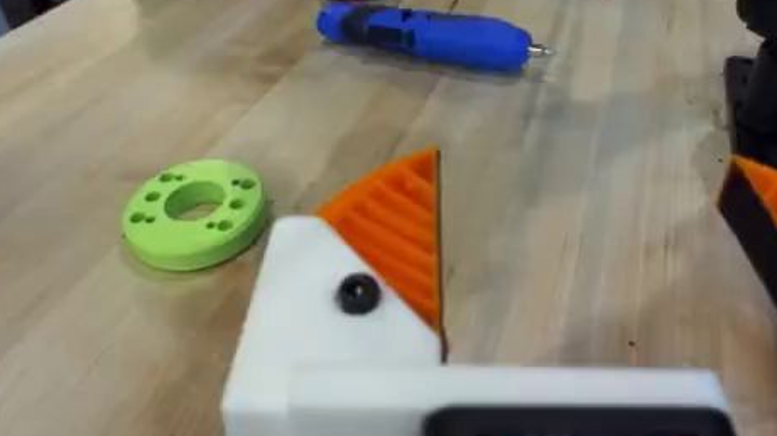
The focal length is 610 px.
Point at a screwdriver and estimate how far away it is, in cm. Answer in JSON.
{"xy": [478, 43], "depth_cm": 53.6}
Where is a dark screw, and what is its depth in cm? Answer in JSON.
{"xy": [358, 289], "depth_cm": 13.3}
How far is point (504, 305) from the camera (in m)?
0.354
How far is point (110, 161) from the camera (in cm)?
46.2
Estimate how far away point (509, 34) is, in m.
0.535
